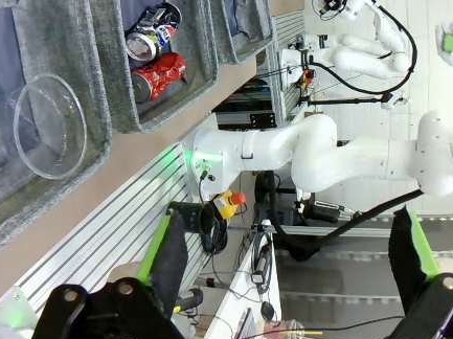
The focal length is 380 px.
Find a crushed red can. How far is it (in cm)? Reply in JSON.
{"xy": [152, 80], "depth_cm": 54.2}
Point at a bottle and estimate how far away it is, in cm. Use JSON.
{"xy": [226, 203], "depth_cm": 113.0}
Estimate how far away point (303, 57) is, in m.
2.186
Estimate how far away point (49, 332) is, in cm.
7.8
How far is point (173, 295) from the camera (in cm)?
11.6
